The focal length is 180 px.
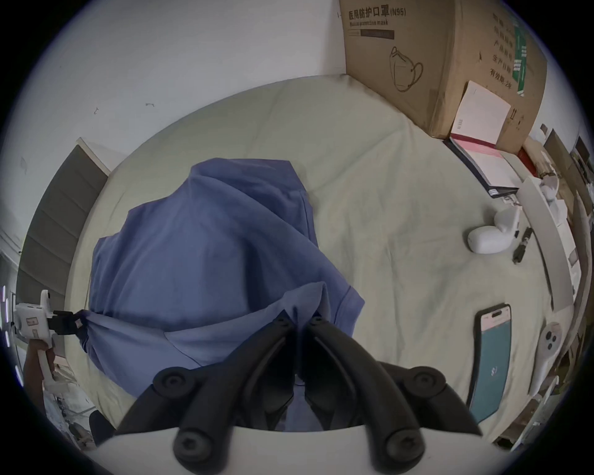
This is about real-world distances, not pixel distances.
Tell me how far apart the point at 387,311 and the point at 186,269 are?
0.251m

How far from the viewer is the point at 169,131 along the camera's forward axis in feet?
1.771

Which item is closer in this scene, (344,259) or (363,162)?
(344,259)

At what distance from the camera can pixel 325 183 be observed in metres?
0.228

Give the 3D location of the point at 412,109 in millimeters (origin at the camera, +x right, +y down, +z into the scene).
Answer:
(277, -308, 283)

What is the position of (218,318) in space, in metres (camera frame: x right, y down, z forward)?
(-0.089, 0.092, 0.173)

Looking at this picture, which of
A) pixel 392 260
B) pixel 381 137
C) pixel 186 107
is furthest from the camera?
pixel 186 107

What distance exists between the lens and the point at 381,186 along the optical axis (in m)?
0.214

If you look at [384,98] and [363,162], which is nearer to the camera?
[363,162]

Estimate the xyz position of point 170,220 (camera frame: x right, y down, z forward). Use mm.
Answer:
(-209, -28, 242)

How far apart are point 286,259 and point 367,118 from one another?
1.135ft

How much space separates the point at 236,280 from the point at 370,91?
63.1 centimetres

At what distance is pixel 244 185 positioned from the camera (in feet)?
0.736

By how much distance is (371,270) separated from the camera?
0.168 metres

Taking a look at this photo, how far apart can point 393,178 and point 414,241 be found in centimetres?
9.8

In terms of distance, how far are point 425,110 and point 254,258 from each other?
0.448 metres

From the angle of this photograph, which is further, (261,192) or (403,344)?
(261,192)

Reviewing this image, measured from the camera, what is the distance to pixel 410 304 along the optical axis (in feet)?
0.475

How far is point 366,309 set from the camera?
15.2 centimetres

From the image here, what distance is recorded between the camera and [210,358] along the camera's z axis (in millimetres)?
148

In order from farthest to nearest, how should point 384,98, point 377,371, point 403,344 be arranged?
point 384,98 → point 403,344 → point 377,371

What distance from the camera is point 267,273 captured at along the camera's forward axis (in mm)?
186

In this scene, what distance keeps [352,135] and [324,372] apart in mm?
336
